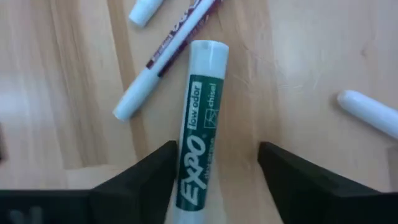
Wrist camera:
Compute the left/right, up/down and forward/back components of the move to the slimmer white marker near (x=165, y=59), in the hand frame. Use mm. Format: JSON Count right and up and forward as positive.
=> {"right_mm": -26, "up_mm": 46, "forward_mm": -1}
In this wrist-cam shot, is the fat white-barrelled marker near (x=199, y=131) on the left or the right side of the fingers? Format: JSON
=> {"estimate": "left"}
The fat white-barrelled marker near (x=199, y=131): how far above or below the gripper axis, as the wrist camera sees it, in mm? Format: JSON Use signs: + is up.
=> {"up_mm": 21}
